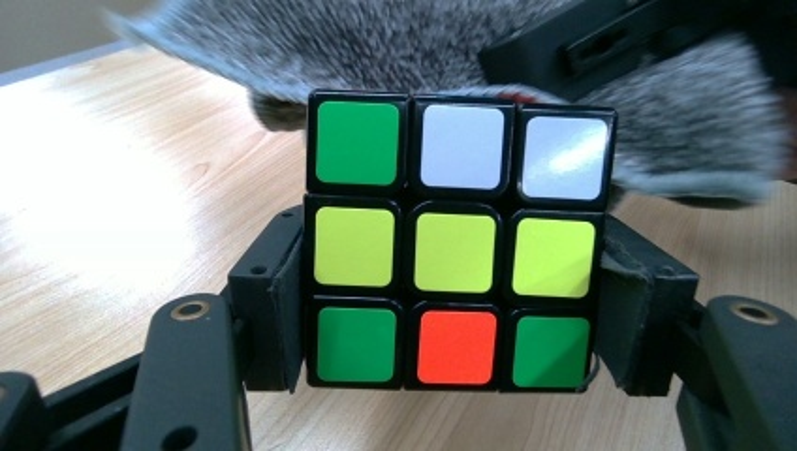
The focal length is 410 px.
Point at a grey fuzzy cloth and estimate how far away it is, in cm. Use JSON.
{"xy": [433, 42], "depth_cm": 11.0}
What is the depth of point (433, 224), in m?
0.083
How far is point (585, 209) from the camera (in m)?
0.082
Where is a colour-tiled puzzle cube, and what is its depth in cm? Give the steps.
Pixel: (457, 183)
Opposite edges: (305, 237), (600, 249)
Size in the image = √((600 - 305)² + (249 - 237)²) = 295 px
Physical size ≈ 6.0 cm
Distance from the camera = focal length · physical size / size in the image = 410 · 6.0 / 295 = 8.3 cm
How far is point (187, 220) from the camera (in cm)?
22.3
